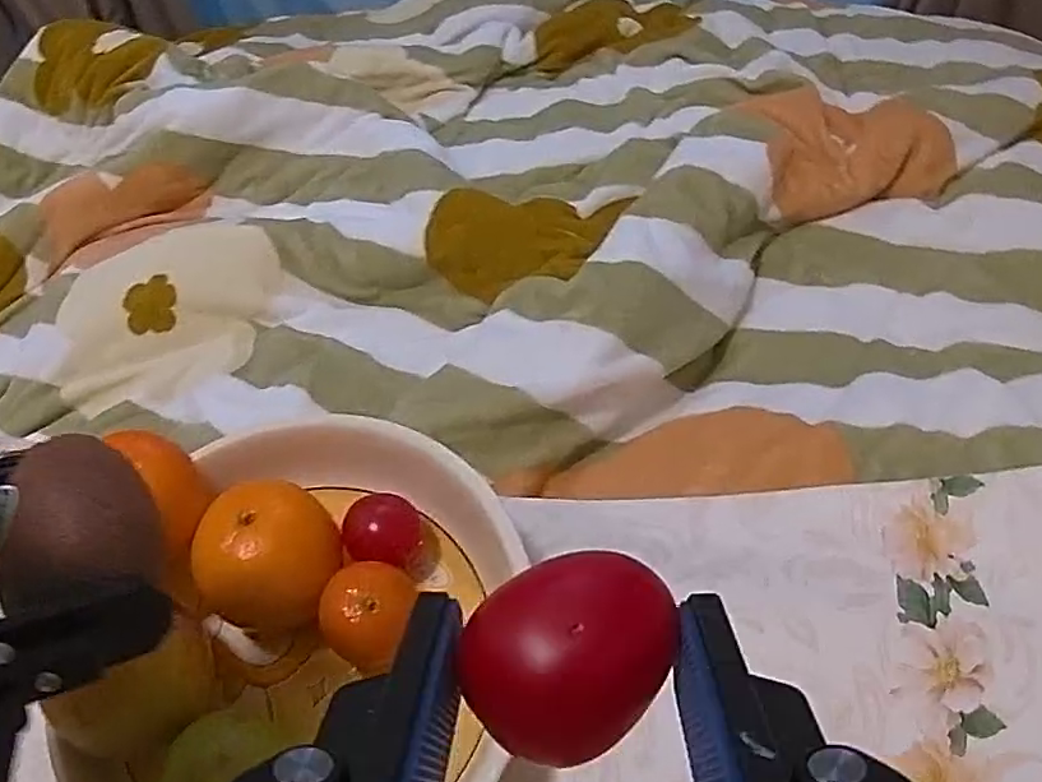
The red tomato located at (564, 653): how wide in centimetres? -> 3.3 centimetres
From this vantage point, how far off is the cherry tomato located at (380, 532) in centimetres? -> 28.0 centimetres
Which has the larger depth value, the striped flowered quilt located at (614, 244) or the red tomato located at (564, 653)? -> The striped flowered quilt
